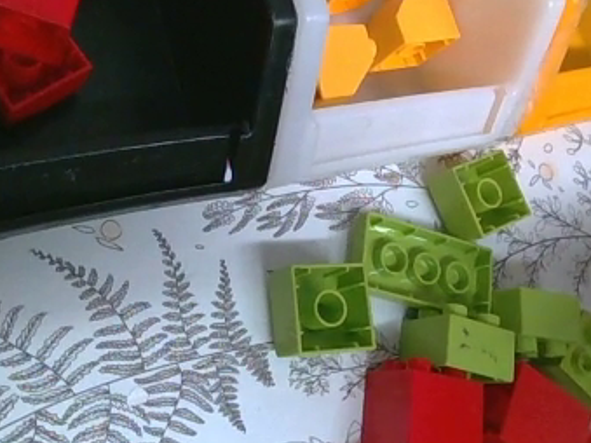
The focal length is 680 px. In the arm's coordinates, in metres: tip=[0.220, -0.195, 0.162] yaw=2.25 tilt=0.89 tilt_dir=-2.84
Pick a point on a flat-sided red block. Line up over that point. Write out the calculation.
Flat-sided red block: at (422, 414)
Spot straight below the gripper: (73, 414)
Error right in the picture ≈ 0.115 m
Error up in the picture ≈ -0.001 m
Picture right, in the arm's axes = (cos(yaw), sin(yaw)) = (cos(2.25), sin(2.25)) = (-0.628, 0.778)
Picture up, in the arm's axes = (-sin(yaw), cos(yaw)) = (-0.778, -0.628)
Move = error right × picture right + error up × picture up = 0.115 × (-0.628, 0.778) + (-0.001) × (-0.778, -0.628) = (-0.071, 0.090) m
New position = tip + move = (0.220, -0.195) + (-0.071, 0.090) = (0.149, -0.105) m
Distance to move = √((-0.071)² + 0.090²) = 0.115 m
Lined up already (within 0.02 m)? 0.115 ≥ 0.02, so no
